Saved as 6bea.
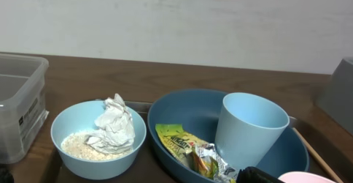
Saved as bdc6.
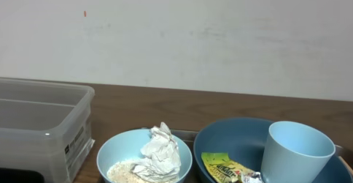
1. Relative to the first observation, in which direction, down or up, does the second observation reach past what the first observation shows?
up
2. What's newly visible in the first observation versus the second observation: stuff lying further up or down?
down
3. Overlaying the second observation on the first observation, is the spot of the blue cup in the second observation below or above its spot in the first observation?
below
